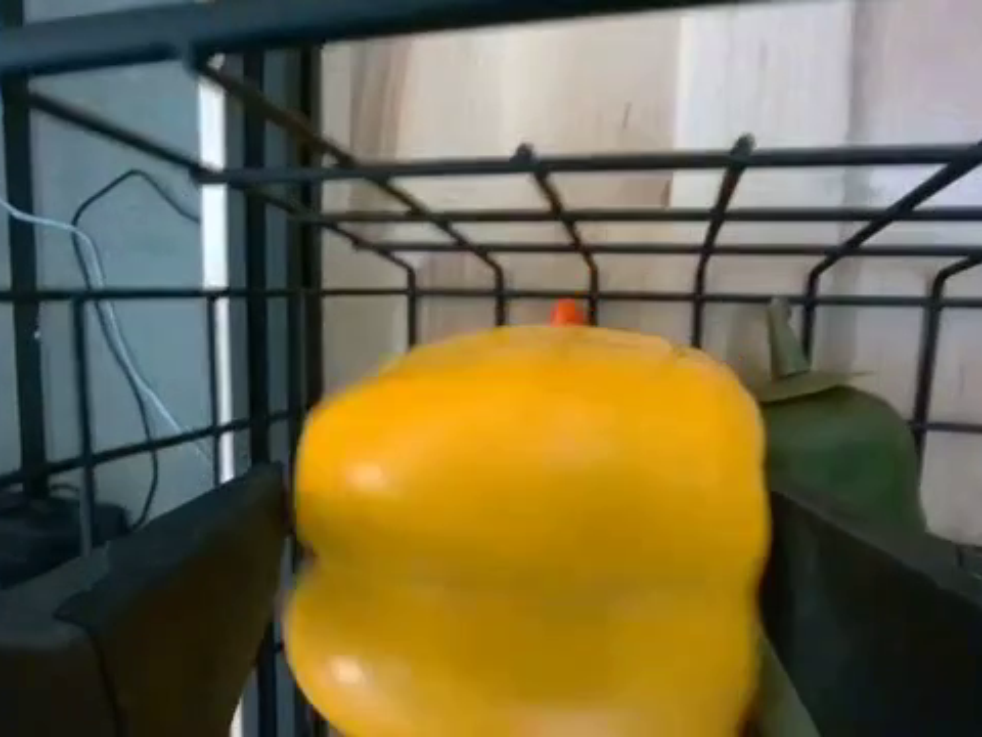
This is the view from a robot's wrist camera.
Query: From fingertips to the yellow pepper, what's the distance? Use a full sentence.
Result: The distance separating the yellow pepper from the fingertips is 1.0 in.
